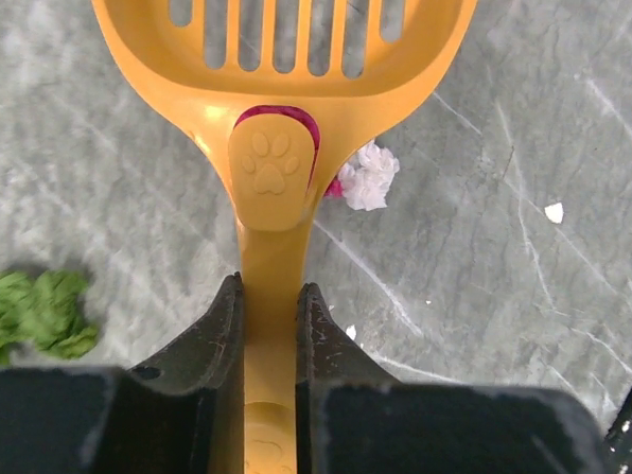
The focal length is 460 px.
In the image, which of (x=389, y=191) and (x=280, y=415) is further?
(x=389, y=191)

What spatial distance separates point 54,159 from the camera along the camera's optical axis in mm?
195

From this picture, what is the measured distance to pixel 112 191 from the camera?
197 millimetres

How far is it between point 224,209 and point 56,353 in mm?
93

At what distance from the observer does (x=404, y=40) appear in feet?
0.463

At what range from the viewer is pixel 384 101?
12.1cm

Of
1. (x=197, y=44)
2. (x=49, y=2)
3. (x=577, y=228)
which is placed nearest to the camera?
(x=197, y=44)

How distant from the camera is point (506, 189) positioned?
0.205m

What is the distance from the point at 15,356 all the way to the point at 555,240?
252 millimetres

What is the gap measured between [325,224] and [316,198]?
0.259ft

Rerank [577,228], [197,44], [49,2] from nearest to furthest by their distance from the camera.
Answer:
[197,44] < [49,2] < [577,228]

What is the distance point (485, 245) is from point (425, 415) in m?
0.187

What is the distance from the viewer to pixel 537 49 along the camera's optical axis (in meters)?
0.198

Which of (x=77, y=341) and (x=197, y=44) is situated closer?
(x=197, y=44)

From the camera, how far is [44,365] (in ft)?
0.676

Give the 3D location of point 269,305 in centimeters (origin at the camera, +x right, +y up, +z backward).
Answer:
(-1.4, -2.0, -13.4)

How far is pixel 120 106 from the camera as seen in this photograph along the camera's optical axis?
0.193 m

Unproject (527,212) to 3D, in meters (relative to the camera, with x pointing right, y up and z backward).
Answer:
(0.094, 0.011, -0.207)

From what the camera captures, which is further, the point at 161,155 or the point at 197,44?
the point at 161,155

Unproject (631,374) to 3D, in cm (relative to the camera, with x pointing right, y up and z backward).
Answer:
(14.8, -6.5, -21.9)

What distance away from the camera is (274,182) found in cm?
10.9

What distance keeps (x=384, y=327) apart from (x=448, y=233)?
0.167ft

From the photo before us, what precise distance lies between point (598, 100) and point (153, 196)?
0.652ft
